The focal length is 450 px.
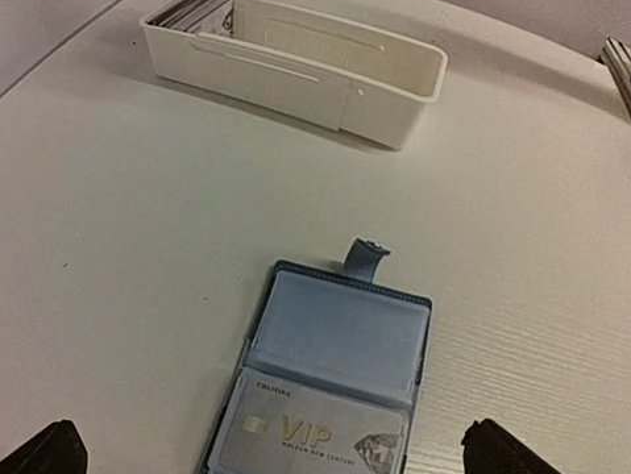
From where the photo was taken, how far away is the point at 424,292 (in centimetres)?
29.5

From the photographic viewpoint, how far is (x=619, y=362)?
10.97 inches

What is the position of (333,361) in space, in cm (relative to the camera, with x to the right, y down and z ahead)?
(1.1, 7.1, 24.9)

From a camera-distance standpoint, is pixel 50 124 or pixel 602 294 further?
pixel 50 124

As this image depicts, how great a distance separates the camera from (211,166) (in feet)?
1.106

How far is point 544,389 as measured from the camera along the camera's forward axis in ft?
0.857

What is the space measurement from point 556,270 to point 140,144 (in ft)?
1.149

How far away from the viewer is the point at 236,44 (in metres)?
0.337

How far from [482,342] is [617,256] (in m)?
0.181

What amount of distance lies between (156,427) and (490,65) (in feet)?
1.708

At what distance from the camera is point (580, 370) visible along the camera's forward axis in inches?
10.71

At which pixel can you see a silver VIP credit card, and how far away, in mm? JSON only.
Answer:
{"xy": [318, 444], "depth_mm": 222}

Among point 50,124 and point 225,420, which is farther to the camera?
point 50,124

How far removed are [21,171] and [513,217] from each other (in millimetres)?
406

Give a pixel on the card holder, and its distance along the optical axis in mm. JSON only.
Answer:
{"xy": [327, 352], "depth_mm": 251}

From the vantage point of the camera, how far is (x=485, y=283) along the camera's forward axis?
0.306 metres

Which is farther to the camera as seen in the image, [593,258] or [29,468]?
[593,258]

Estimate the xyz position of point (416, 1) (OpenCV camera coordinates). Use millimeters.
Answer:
(156, -343, 590)

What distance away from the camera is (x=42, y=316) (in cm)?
24.4
